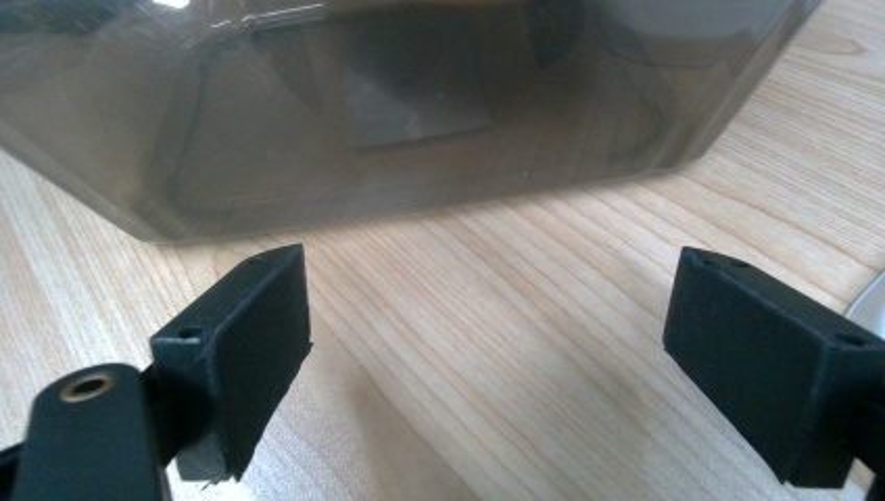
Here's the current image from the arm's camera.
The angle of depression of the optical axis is 56°.
